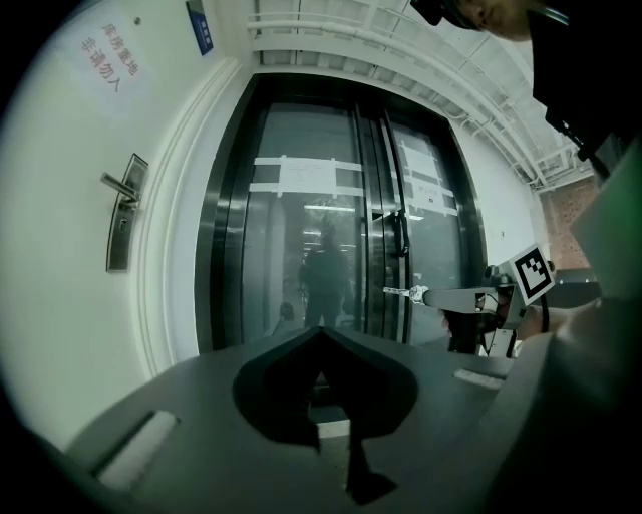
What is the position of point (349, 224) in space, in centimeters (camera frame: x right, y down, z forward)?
(16.3, -16.3, 78.3)

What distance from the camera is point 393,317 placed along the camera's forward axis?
0.76 metres

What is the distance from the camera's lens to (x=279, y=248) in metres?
0.73

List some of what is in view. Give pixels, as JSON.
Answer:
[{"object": "lock plate", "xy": [121, 212]}, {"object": "key", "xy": [403, 291]}]

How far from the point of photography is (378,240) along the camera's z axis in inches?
30.88

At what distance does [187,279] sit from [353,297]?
772 millimetres

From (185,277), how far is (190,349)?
0.32m

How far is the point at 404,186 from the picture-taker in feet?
2.50

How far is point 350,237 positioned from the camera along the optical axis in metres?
0.78

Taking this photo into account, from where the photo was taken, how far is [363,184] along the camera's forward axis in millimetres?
799

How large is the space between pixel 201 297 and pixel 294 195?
66.7cm

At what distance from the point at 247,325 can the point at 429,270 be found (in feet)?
3.60

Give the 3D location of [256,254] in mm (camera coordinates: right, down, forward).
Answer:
(-309, -3, 716)

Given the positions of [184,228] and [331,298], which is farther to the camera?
[331,298]

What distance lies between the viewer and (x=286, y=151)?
77.9 centimetres

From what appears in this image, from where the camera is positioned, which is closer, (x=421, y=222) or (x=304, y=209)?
(x=304, y=209)

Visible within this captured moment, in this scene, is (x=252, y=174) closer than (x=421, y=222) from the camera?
Yes

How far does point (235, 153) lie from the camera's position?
2.208 feet
